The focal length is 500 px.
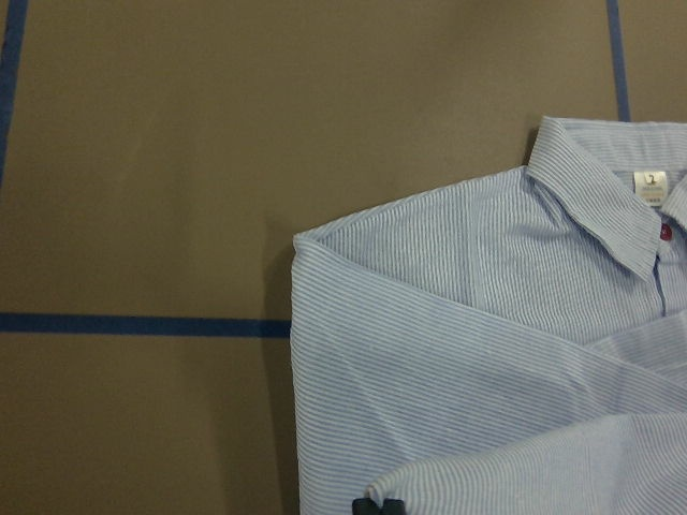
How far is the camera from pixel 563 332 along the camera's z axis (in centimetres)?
31.3

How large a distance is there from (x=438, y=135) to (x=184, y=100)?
15.9 centimetres

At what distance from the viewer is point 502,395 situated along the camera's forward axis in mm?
298

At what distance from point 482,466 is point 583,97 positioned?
0.903ft

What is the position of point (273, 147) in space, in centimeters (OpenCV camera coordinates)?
(-4.3, -6.8, 30.0)

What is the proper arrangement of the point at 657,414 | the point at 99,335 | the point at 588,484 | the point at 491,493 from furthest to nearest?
the point at 657,414, the point at 99,335, the point at 588,484, the point at 491,493

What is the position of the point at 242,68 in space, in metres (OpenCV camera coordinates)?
(-0.062, -0.118, 0.305)

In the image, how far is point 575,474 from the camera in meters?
0.235

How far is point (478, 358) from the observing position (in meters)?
0.298

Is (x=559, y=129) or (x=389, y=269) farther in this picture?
(x=559, y=129)

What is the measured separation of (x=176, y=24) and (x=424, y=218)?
19.2 cm

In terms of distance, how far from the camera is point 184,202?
28.4 cm

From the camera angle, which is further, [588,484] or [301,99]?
[301,99]

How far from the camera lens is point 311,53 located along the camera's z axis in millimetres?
316

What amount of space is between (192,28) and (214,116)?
0.058m

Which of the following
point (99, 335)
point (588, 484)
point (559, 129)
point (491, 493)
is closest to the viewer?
point (491, 493)

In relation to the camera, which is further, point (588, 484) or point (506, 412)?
point (506, 412)

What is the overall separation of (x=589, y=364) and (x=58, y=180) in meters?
0.330

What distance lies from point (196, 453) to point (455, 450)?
14.5 centimetres

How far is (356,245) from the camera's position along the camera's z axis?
0.974 feet

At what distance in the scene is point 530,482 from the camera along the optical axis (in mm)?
210

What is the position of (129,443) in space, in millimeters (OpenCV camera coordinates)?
(-111, 95, 258)

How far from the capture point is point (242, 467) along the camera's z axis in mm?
266
